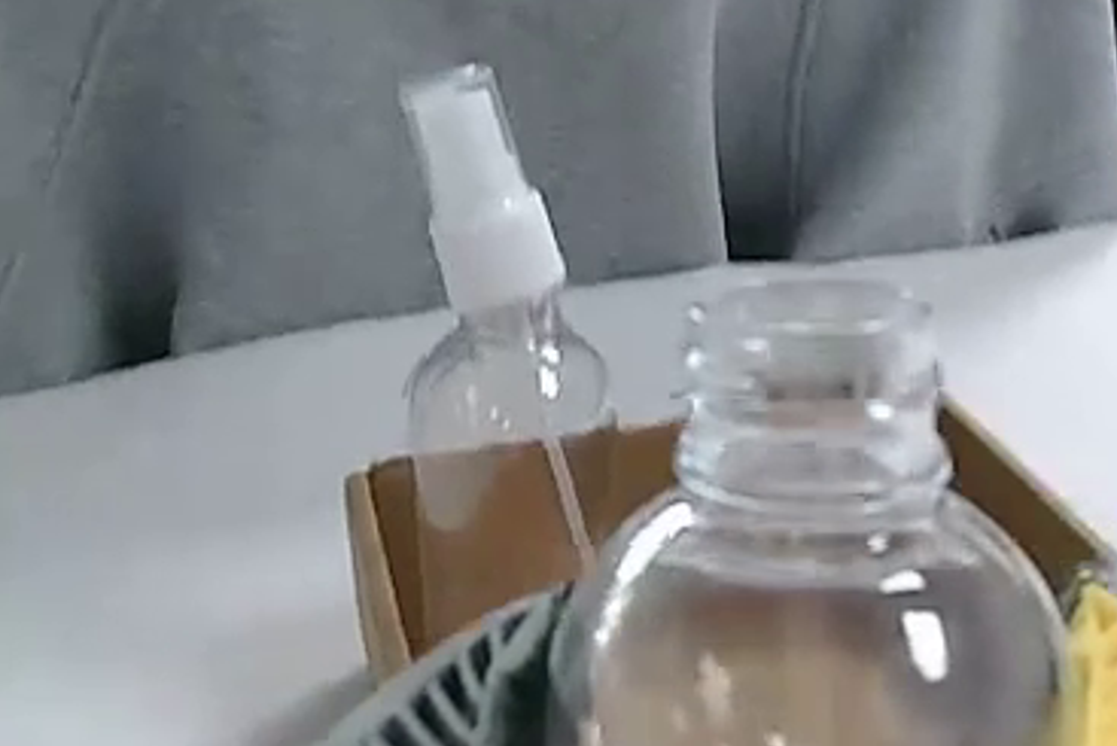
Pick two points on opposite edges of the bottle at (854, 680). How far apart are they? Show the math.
True span ≈ 3.9 cm
Edge pixels: (552, 680), (1063, 680)
Span in the image = 1063 − 552 = 511 px
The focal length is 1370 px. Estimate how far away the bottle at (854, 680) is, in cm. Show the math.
Depth = focal length × true span ÷ span in the image = 1370 × 3.9 ÷ 511 = 10.5 cm
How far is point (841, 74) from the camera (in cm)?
53.8
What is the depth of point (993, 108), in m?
0.560
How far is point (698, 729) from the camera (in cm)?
9.8
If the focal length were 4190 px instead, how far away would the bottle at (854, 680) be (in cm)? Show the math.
Depth = focal length × true span ÷ span in the image = 4190 × 3.9 ÷ 511 = 32.0 cm
